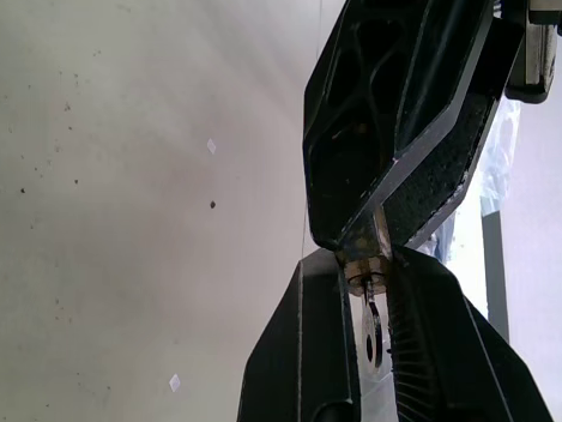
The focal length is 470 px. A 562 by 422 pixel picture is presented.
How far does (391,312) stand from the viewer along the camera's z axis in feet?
0.270

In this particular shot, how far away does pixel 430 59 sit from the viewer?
76mm

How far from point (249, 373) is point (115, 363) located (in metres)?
0.092

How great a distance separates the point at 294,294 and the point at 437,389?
0.084ft

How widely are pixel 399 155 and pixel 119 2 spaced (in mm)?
133

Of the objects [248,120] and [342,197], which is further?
[248,120]

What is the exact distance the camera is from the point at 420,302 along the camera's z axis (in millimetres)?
72

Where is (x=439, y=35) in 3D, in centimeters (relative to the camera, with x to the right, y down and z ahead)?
(2.5, -2.8, 7.6)

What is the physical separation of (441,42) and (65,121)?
10.7 centimetres

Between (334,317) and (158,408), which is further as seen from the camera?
(158,408)

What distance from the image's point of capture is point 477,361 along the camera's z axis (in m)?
0.063

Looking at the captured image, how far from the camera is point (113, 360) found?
14.0 cm

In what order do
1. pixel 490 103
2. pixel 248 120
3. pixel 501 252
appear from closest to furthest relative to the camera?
pixel 490 103
pixel 248 120
pixel 501 252

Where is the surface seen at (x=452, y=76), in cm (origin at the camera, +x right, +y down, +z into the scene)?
(2.7, -2.1, 7.6)

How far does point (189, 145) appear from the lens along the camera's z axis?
0.631ft

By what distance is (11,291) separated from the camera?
0.114 metres

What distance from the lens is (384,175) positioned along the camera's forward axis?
0.076 meters

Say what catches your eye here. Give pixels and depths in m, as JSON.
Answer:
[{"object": "key", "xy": [370, 329], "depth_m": 0.087}]
